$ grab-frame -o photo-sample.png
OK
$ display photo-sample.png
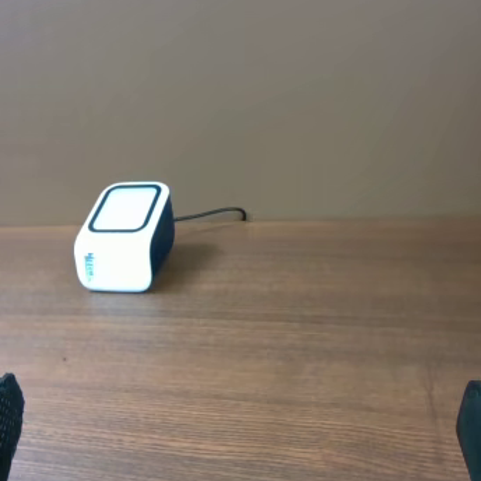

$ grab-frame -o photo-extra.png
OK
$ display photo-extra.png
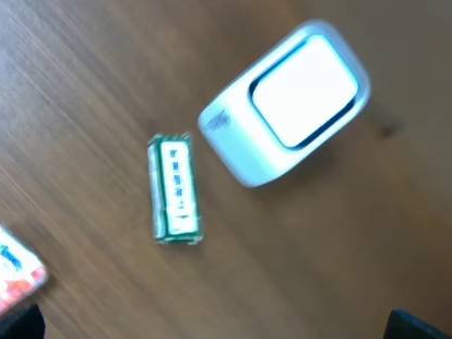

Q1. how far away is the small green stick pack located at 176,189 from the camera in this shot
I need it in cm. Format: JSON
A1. {"answer_cm": 30.8}

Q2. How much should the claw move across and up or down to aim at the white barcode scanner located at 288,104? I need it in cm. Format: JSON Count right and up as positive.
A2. {"right_cm": 6.2, "up_cm": 1.6}

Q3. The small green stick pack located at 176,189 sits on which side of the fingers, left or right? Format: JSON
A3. {"answer": "left"}

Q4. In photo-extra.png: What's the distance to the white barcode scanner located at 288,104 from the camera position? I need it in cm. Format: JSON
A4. {"answer_cm": 30.3}

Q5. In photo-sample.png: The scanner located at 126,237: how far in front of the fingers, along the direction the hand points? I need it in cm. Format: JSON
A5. {"answer_cm": 36.9}

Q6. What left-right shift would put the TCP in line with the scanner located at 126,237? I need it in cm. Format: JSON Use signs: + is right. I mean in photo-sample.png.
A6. {"right_cm": -12.5}

